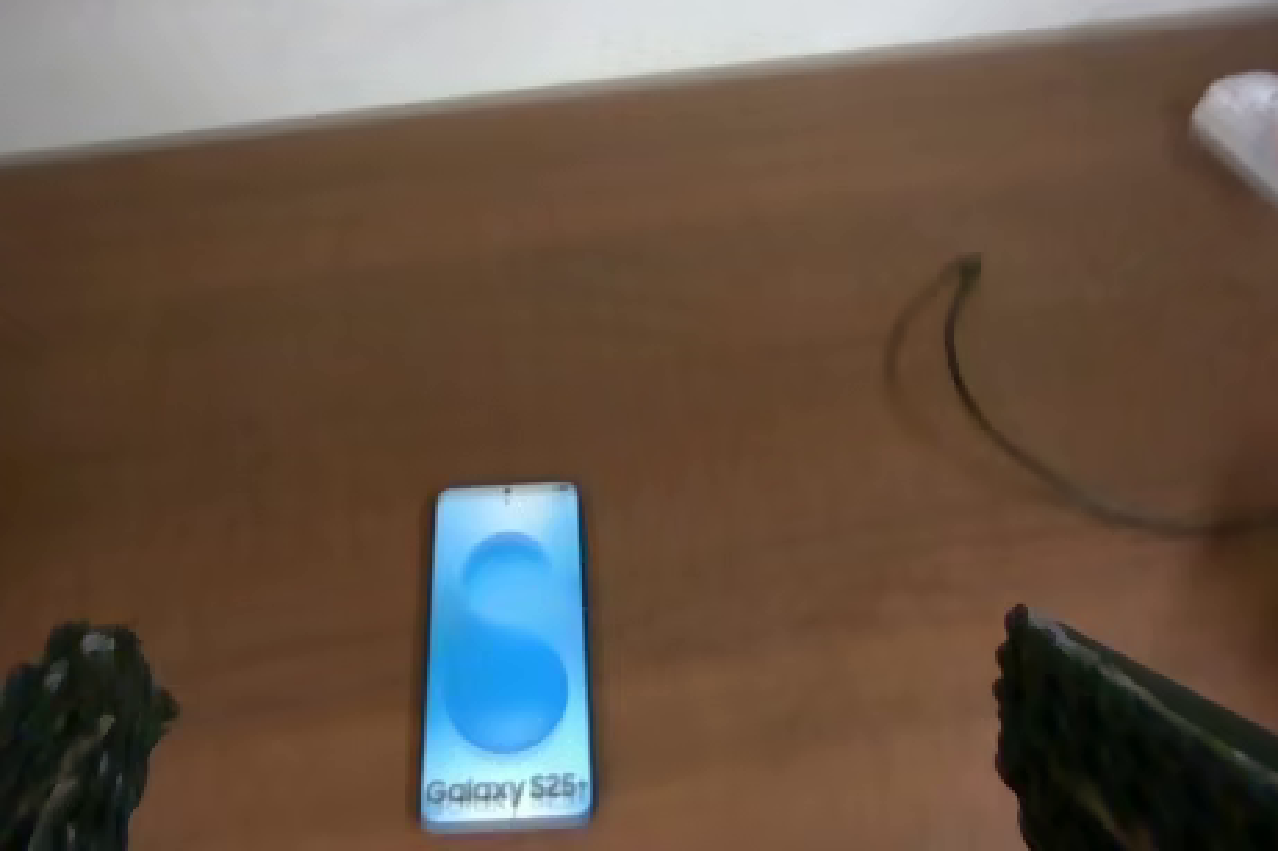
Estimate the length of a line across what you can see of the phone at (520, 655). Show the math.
Real size: about 7.3 cm
Endpoints: (428, 659), (586, 653)
Size in the image = sqrt((586 - 428)^2 + (659 - 653)^2) = 158 px
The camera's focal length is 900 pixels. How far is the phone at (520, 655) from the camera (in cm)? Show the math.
Depth = focal length * real size / size in the image = 900 * 7.3 / 158 = 41.6 cm
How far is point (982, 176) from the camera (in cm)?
60.6
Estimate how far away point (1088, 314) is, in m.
0.536
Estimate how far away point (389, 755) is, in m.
0.393
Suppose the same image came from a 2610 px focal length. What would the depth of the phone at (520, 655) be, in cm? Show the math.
Depth = focal length * real size / size in the image = 2610 * 7.3 / 158 = 120.6 cm
